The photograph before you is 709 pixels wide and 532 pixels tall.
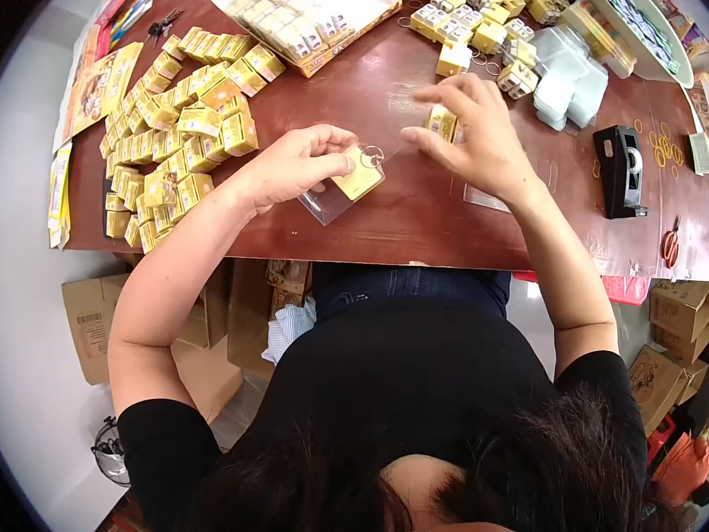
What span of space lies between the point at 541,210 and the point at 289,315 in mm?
493

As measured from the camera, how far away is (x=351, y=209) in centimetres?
36.3

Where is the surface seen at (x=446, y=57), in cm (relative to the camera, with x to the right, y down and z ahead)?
(11.5, -27.8, 26.8)

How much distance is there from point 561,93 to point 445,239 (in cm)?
29.3

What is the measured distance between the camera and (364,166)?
282 mm

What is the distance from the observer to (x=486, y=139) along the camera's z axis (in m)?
0.198

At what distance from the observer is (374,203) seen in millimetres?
356

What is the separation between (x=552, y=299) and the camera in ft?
0.872

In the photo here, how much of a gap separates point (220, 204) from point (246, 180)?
0.102 feet

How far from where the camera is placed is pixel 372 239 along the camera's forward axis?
1.191 ft

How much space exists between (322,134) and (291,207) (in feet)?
0.447

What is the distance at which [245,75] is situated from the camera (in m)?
0.300

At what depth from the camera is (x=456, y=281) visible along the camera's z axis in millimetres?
378

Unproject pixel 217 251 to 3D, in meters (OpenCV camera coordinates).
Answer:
(-0.141, -0.014, 0.255)

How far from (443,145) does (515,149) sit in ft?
0.227

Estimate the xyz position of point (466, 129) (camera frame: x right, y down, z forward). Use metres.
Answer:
(0.097, -0.121, 0.203)

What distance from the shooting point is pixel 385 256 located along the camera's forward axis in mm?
363

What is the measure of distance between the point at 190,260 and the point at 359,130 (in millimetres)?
265
